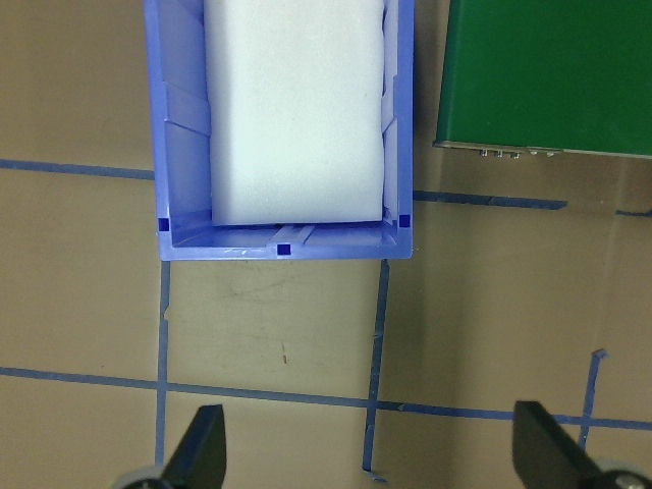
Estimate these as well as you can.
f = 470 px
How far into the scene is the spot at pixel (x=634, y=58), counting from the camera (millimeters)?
412
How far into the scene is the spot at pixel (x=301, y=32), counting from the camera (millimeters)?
454
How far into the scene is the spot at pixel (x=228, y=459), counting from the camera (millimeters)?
557
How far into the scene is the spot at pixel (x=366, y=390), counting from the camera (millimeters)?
537
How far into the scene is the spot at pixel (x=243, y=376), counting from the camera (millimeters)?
542
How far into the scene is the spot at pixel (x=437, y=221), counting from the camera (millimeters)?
507
